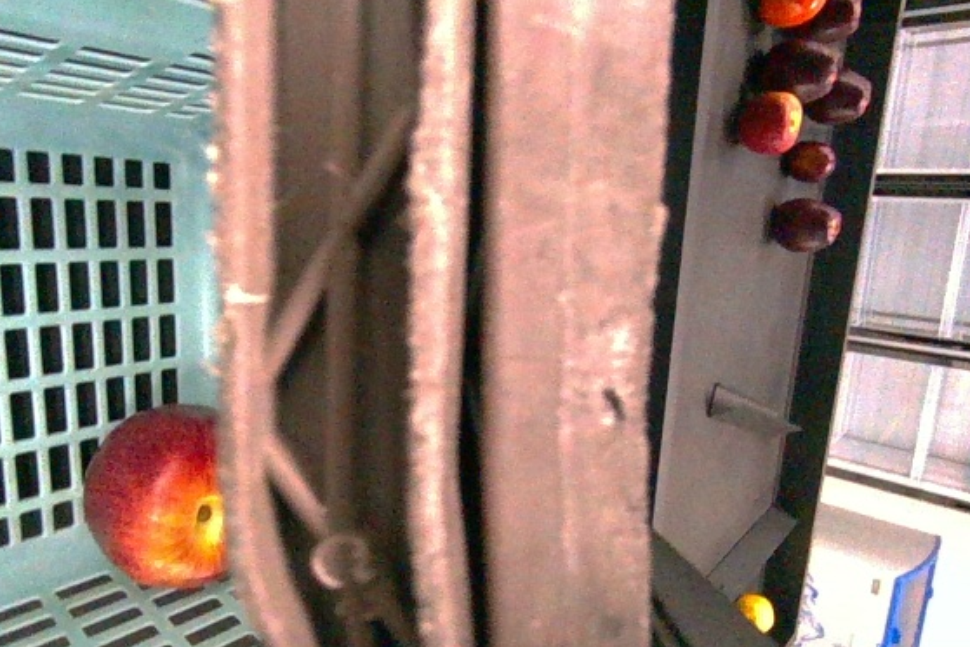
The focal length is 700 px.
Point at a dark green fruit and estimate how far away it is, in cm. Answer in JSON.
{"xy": [802, 68], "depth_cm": 84.6}
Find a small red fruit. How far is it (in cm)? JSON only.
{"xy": [770, 120], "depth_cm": 82.7}
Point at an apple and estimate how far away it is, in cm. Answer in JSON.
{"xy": [152, 496], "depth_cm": 29.7}
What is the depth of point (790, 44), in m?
0.864
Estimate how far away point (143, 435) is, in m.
0.309
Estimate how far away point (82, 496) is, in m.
0.321
